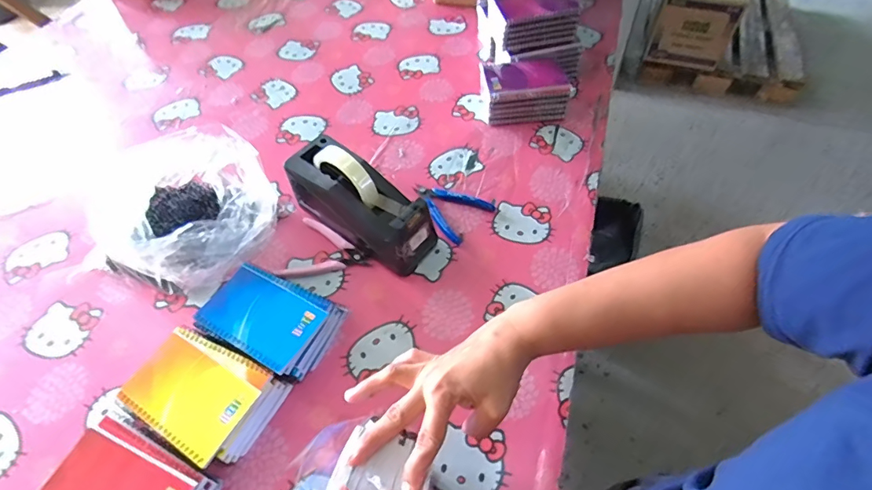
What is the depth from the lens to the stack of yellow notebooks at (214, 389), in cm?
48.5
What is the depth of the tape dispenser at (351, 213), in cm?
59.5
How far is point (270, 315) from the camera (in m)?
0.511
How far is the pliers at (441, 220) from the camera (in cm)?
65.6
